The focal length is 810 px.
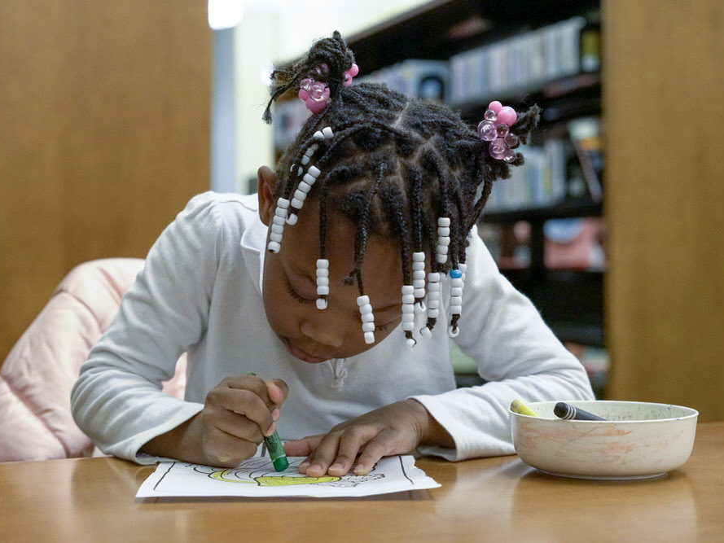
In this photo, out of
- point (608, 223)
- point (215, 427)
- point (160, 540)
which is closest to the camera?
point (160, 540)

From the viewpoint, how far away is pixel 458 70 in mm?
3313

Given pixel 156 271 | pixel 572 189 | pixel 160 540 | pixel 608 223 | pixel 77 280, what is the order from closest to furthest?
pixel 160 540, pixel 156 271, pixel 77 280, pixel 608 223, pixel 572 189

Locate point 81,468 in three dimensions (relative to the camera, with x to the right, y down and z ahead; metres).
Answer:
(-0.27, 0.19, 0.78)

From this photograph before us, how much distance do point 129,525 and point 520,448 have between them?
36cm

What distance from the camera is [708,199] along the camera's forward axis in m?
2.50

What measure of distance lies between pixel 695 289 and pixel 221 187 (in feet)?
11.0

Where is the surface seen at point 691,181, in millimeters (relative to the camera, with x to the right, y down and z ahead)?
(1007, -277, 2494)

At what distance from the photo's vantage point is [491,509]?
24.7 inches

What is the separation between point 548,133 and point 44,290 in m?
2.00

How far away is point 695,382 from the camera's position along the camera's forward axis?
2.51 m

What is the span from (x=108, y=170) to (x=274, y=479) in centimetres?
122

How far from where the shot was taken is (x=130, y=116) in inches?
70.6

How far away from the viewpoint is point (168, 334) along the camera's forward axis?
3.35ft

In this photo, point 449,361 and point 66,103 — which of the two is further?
point 66,103

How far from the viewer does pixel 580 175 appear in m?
2.88

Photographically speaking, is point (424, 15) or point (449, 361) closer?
point (449, 361)

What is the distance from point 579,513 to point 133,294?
0.62 meters

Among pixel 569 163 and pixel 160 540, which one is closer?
pixel 160 540

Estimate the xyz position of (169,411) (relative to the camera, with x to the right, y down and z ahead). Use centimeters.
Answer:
(-21, 15, 87)

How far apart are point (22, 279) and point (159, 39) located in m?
0.61

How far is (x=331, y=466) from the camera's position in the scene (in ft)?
2.52

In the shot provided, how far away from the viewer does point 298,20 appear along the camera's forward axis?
5.38m
